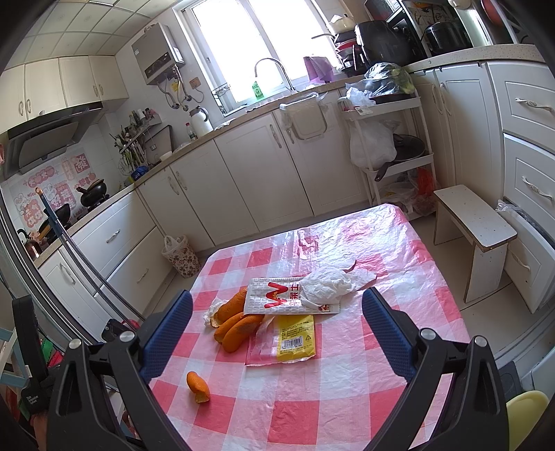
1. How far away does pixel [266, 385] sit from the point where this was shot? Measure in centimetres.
That's 21.8 centimetres.
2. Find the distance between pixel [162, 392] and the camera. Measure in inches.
Roughly 9.2 inches.
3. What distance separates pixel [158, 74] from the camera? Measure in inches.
About 45.8 inches from the camera.
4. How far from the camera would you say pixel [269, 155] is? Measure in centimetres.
111.3 centimetres, roughly.
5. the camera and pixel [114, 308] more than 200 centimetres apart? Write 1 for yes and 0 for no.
0
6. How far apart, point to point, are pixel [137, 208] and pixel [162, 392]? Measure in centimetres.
Approximately 142.0 centimetres.
